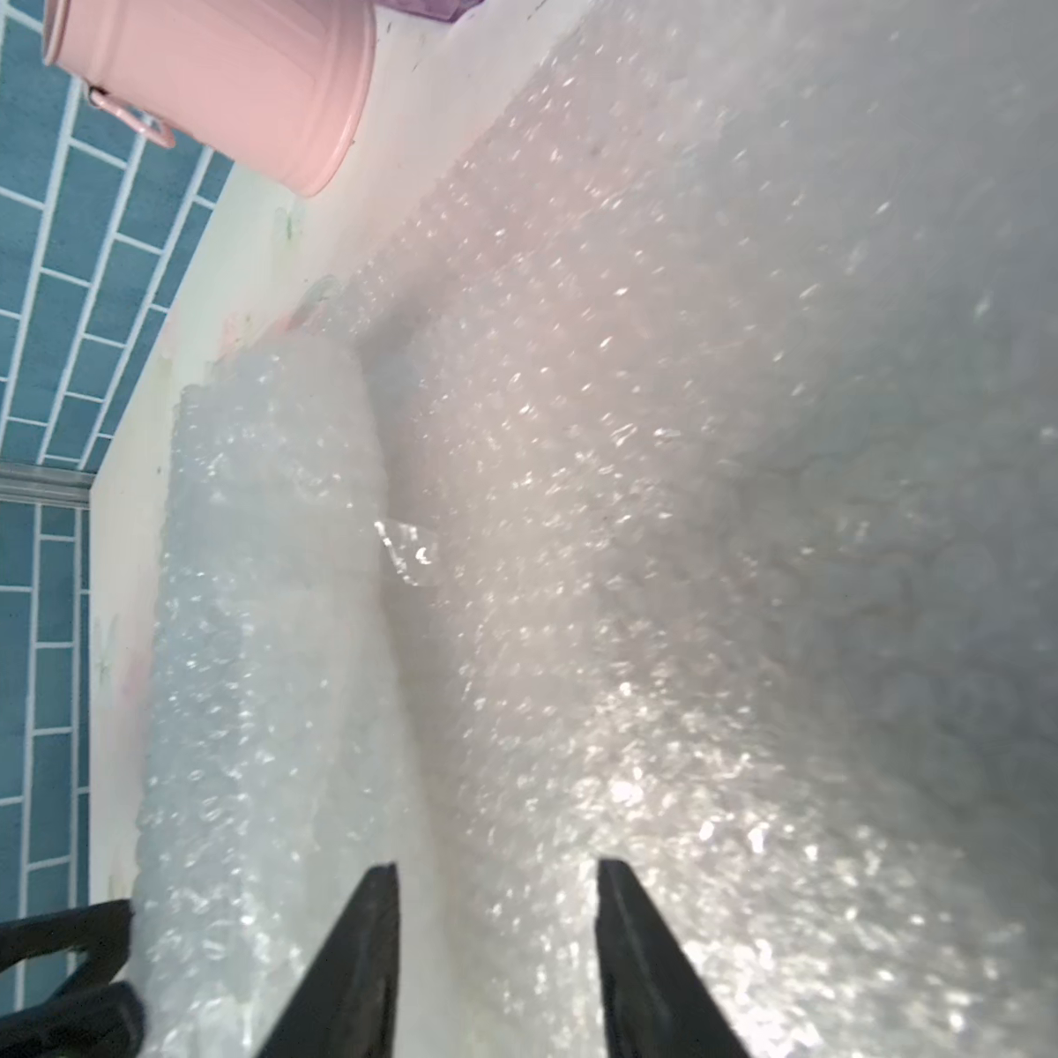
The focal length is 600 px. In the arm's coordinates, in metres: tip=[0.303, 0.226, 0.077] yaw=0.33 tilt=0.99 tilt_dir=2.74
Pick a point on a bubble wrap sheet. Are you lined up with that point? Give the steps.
Bubble wrap sheet: at (837, 336)
Going straight down, the gripper lands at: (692, 812)
Error right in the image ≈ 0.036 m
Error up in the image ≈ 0.095 m
Image right, in the arm's axes = (cos(yaw), sin(yaw)) = (cos(0.33), sin(0.33)) = (0.946, 0.324)
Image up, in the arm's axes = (-sin(yaw), cos(yaw)) = (-0.324, 0.946)
Move = error right × image right + error up × image up = 0.036 × (0.946, 0.324) + 0.095 × (-0.324, 0.946) = (0.003, 0.102) m
New position = tip + move = (0.303, 0.226) + (0.003, 0.102) = (0.306, 0.328) m
Length of the move = √(0.003² + 0.102²) = 0.102 m
Lined up (within 0.02 m)? 0.102 ≥ 0.02, so no
